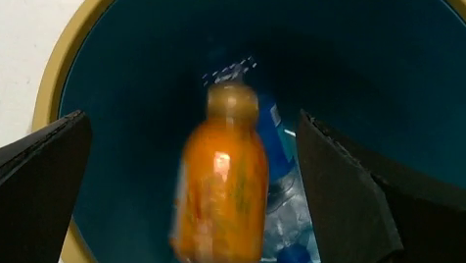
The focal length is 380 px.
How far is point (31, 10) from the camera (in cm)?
59.2
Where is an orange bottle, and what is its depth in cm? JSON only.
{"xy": [220, 202], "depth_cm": 23.7}
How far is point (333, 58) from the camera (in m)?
0.321
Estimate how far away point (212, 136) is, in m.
0.257
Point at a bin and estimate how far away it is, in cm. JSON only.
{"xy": [370, 38], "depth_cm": 28.0}
